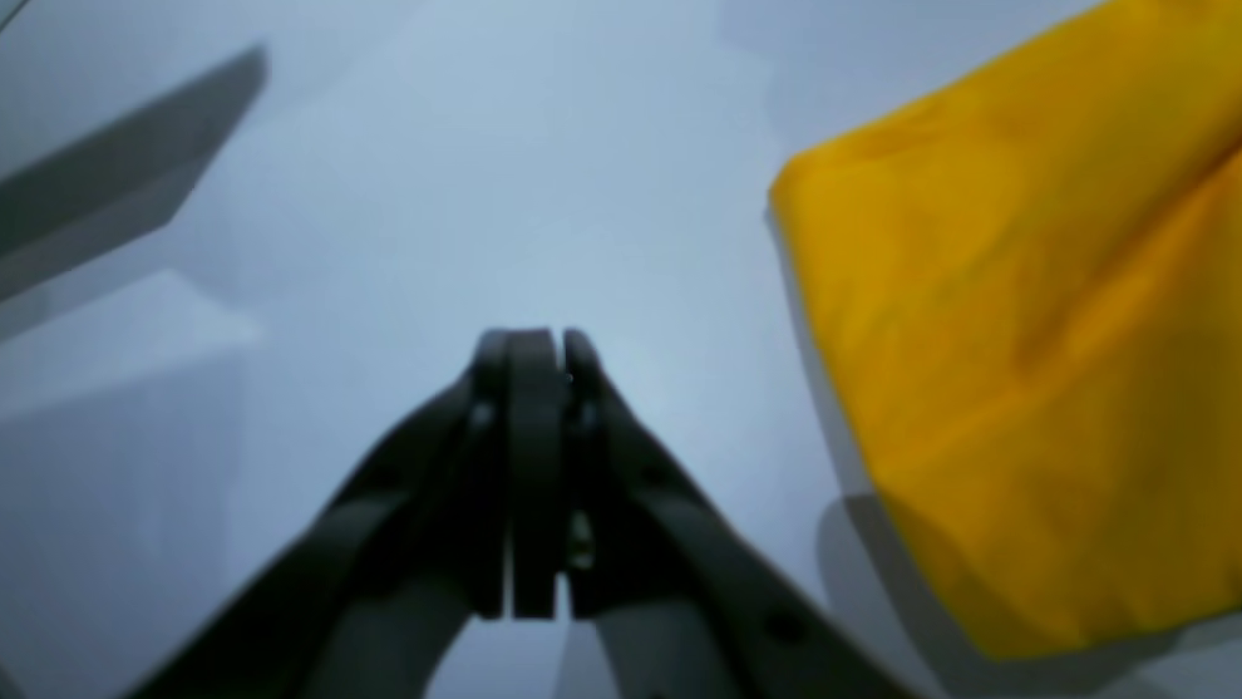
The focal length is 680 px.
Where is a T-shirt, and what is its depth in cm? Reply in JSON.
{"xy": [1068, 325], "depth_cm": 17.4}
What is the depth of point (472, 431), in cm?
9.6
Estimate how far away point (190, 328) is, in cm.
36.5
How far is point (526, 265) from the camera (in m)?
0.274
